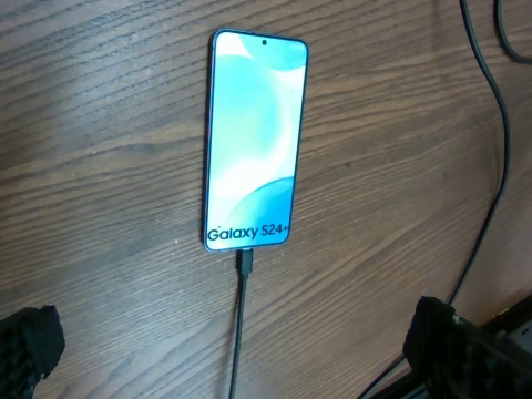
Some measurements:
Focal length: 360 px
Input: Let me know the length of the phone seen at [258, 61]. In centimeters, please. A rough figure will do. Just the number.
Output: 16
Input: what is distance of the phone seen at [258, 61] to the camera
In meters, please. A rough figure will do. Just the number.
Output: 0.25
